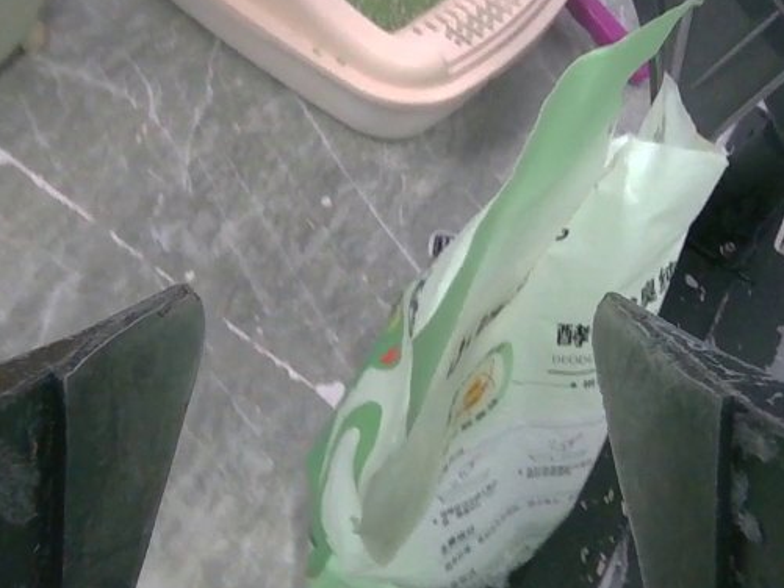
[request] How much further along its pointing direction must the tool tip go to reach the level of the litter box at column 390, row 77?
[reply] approximately 288 millimeters
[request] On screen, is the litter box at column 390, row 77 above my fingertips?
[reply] yes
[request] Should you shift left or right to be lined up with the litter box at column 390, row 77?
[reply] left
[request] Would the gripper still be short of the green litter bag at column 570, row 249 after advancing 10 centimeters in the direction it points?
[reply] no
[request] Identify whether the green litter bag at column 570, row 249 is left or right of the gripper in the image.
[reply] right
